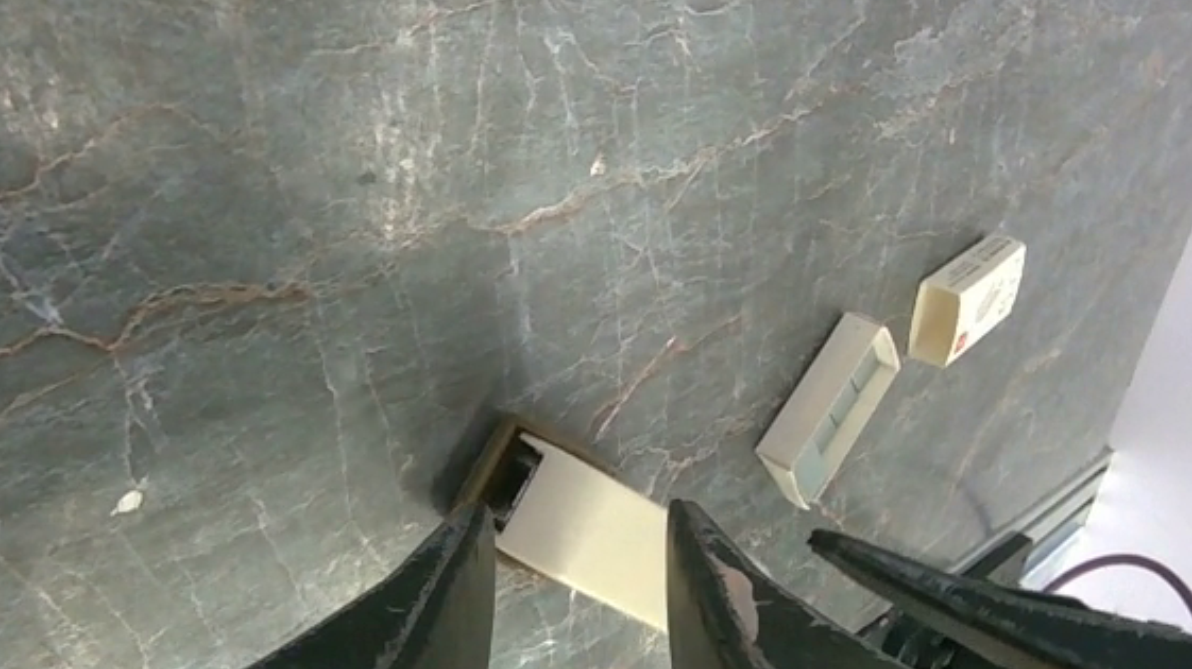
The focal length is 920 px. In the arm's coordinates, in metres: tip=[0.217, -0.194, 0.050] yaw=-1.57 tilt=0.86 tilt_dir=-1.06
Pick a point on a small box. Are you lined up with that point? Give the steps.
Small box: pixel (969, 287)
Spot straight below the gripper: (415, 428)
Gap right in the picture ≈ 0.223 m
Gap up in the picture ≈ -0.030 m (measured in the arm's xy plane; from this camera angle, the point appears above the landing spot)
Picture right, in the arm's axes = (cos(yaw), sin(yaw)) = (cos(-1.57), sin(-1.57)) = (0.001, -1.000)
Picture up, in the arm's axes = (-sin(yaw), cos(yaw)) = (1.000, 0.001)
Move = gap right × picture right + gap up × picture up = 0.223 × (0.001, -1.000) + (-0.030) × (1.000, 0.001) = (-0.030, -0.223) m
Goal = tip + move = (0.217, -0.194) + (-0.030, -0.223) = (0.187, -0.417) m
Distance to move = √((-0.030)² + (-0.223)²) = 0.225 m
Lined up (within 0.02 m)? 0.225 ≥ 0.02, so no
